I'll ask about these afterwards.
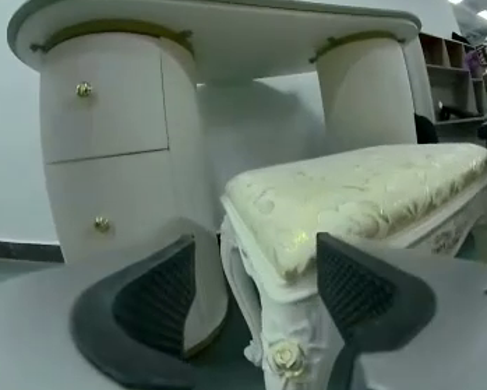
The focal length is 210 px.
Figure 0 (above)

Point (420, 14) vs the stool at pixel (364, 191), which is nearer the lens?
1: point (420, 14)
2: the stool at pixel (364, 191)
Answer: 2
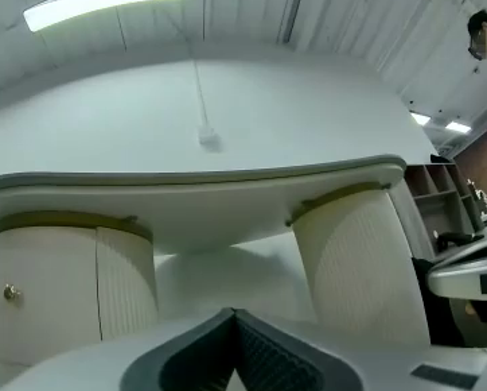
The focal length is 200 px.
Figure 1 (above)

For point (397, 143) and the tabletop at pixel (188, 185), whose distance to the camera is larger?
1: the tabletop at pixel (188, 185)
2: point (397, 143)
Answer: 2
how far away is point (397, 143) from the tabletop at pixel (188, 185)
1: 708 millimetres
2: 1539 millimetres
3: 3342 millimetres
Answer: 2
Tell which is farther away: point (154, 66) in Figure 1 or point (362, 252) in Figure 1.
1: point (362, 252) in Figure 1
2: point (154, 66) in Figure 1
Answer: 2
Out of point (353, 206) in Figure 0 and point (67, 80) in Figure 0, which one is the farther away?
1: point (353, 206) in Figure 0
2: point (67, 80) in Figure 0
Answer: 2
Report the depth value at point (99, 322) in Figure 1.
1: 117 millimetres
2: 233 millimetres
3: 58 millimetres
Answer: 2
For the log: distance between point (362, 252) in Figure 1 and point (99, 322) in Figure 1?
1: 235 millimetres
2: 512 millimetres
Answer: 2
